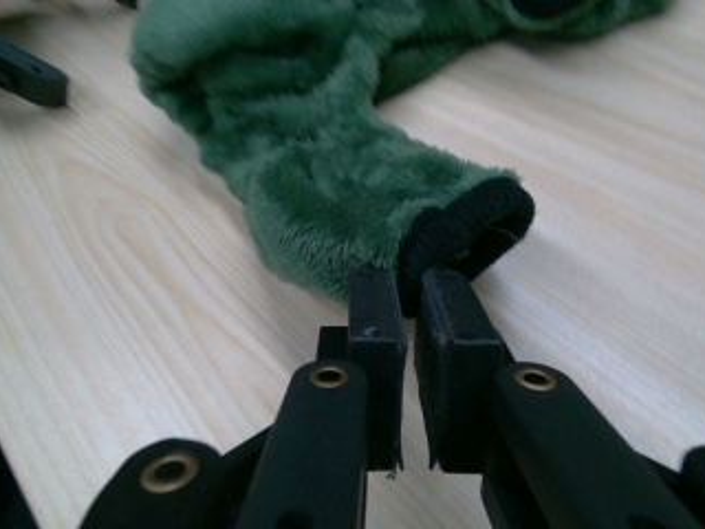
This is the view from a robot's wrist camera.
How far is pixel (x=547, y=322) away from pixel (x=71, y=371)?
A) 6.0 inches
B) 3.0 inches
A

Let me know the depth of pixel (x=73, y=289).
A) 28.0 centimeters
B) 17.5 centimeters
B

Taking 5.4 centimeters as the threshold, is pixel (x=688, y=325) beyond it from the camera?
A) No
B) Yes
B

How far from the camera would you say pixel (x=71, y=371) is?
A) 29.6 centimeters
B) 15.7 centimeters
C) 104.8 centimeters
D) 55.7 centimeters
B

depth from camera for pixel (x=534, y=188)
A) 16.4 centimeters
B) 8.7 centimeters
A

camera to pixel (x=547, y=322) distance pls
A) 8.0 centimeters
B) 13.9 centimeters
B

